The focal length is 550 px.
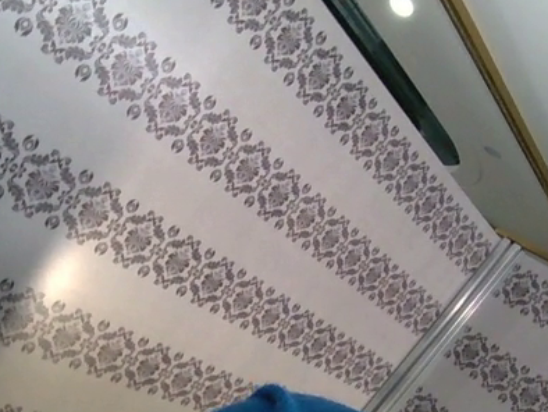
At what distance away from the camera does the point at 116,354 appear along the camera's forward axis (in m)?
0.64

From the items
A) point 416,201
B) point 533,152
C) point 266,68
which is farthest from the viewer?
point 533,152

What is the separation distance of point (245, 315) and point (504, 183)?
3.61m

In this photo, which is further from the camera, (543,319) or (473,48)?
(473,48)

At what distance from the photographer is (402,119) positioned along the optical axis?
2.411 feet

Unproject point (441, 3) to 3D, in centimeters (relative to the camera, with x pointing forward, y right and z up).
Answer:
(271.6, 80.4, 96.5)

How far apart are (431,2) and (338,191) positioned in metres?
2.39

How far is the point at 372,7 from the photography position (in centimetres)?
317.7

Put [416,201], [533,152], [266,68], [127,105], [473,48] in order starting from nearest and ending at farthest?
[127,105] < [266,68] < [416,201] < [473,48] < [533,152]

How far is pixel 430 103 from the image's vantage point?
364.8cm

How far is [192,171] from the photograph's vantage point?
0.60 meters

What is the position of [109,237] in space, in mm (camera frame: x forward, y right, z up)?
(577, -174, -33)

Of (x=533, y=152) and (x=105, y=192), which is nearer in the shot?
(x=105, y=192)

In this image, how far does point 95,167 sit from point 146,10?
0.506 ft

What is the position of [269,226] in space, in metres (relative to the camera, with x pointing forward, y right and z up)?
(0.684, -0.006, -0.026)

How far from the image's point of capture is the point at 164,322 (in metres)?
0.66

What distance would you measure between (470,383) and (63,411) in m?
0.63

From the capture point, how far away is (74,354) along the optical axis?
605 millimetres

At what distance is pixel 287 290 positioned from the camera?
0.74 metres

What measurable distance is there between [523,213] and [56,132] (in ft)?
13.66

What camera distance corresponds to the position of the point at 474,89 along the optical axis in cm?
317.6

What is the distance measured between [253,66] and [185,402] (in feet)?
1.46

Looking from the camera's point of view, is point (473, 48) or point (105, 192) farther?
point (473, 48)
